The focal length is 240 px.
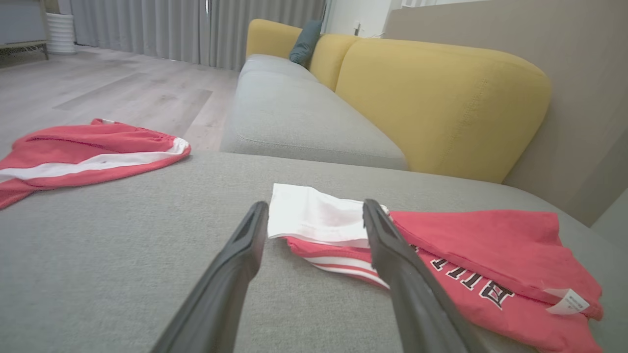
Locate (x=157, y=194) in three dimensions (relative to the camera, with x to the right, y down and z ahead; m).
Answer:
(-0.196, 0.010, 0.296)

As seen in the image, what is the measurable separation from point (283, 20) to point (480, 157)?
11.329 ft

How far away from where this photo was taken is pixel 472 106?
633 millimetres

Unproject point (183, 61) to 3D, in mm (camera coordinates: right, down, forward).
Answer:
(-1773, -1709, 3203)

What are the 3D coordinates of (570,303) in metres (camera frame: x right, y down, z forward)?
(0.262, 0.120, 0.227)

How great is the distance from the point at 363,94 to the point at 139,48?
3395 mm

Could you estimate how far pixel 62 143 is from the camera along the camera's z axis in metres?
0.31

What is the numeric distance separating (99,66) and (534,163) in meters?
3.24

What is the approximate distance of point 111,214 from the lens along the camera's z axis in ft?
0.84

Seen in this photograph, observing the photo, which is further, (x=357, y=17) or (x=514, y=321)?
(x=357, y=17)

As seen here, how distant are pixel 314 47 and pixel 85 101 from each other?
1800 millimetres

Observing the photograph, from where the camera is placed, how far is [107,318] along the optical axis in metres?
0.17

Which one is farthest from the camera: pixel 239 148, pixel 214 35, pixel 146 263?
pixel 214 35

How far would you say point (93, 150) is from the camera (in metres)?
0.32

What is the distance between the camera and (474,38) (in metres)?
0.97

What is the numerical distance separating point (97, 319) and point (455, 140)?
79.7 centimetres

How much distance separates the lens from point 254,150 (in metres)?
0.61

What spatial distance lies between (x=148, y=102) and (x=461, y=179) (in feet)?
6.27

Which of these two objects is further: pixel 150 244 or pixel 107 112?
pixel 107 112

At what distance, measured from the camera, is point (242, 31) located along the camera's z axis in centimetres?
319.1

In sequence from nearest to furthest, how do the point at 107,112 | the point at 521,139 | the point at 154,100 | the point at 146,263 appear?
the point at 146,263
the point at 521,139
the point at 107,112
the point at 154,100

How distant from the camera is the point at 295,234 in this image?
248mm

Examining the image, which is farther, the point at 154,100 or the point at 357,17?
the point at 357,17
